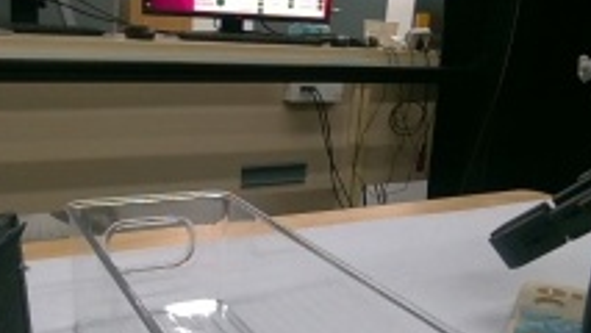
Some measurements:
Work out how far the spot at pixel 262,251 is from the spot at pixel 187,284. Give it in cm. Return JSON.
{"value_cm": 6.4}
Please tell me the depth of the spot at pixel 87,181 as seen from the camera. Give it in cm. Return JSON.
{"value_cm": 149.6}
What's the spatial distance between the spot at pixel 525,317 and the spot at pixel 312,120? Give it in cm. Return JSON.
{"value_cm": 143.3}
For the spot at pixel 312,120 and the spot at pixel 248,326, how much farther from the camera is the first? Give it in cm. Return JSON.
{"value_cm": 144.4}
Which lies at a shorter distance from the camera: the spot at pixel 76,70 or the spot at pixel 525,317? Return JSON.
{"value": "spot at pixel 525,317"}
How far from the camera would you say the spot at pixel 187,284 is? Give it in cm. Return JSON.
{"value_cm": 35.6}
